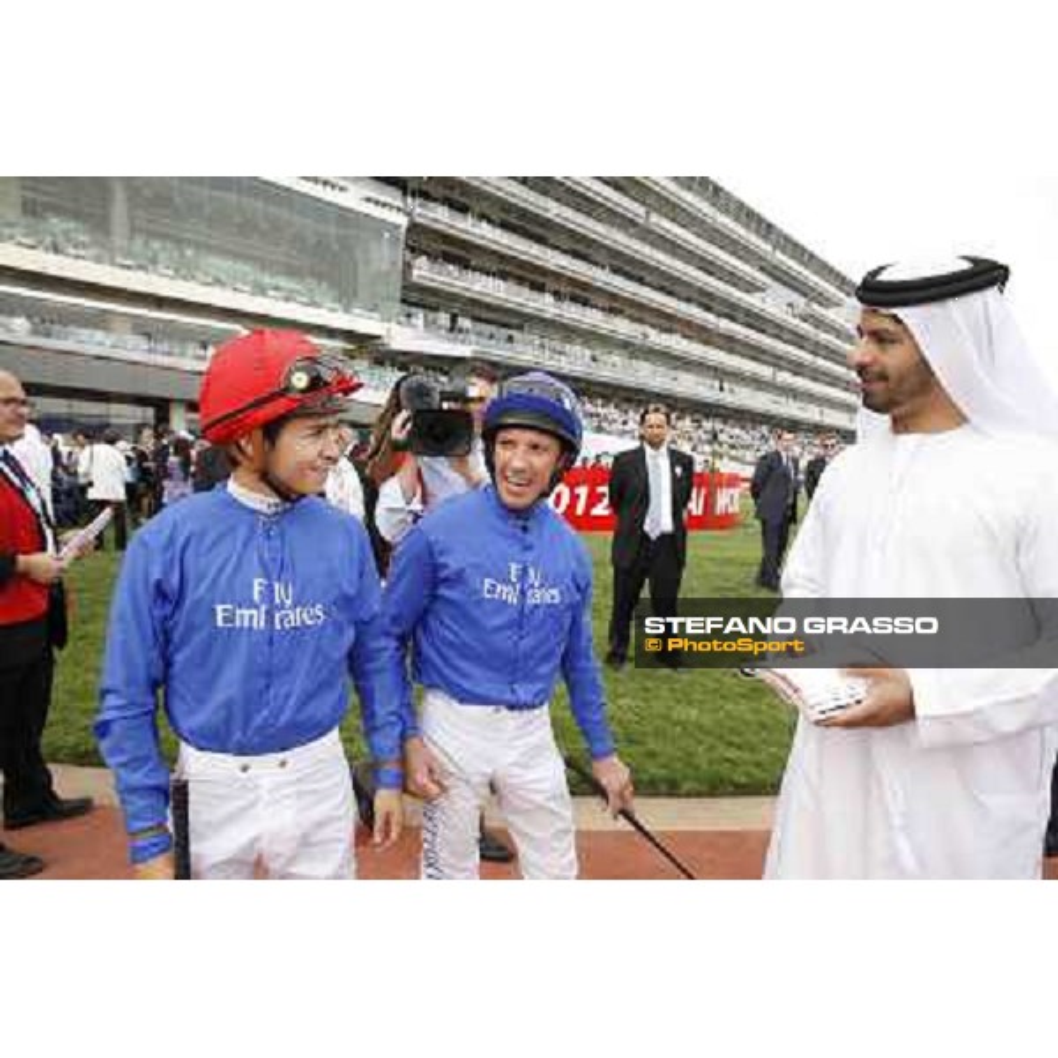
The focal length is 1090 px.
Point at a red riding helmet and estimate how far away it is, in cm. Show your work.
Pixel: (268, 383)
Endpoints: (200, 399), (344, 365)
Size in the image = √((344 − 200)² + (399 − 365)²) = 148 px
Real size ≈ 25.3 cm
Depth = focal length × real size / size in the image = 1090 × 25.3 / 148 = 186.3 cm
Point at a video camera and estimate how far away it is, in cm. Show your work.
Pixel: (438, 417)
Endpoints: (408, 376), (462, 454)
Size in the image = √((462 − 408)² + (454 − 376)²) = 95 px
Real size ≈ 21.9 cm
Depth = focal length × real size / size in the image = 1090 × 21.9 / 95 = 251.3 cm
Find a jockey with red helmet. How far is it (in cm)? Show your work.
Pixel: (254, 637)
Endpoints: (238, 875), (270, 330)
Size in the image = √((270 − 238)² + (875 − 330)²) = 546 px
Real size ≈ 95.8 cm
Depth = focal length × real size / size in the image = 1090 × 95.8 / 546 = 191.2 cm
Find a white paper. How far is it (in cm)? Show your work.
Pixel: (815, 690)
Endpoints: (757, 674), (864, 697)
Size in the image = √((864 − 757)² + (697 − 674)²) = 109 px
Real size ≈ 20.8 cm
Depth = focal length × real size / size in the image = 1090 × 20.8 / 109 = 208.0 cm
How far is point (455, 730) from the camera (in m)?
2.171
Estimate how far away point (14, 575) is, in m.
2.579
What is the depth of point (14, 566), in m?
2.569
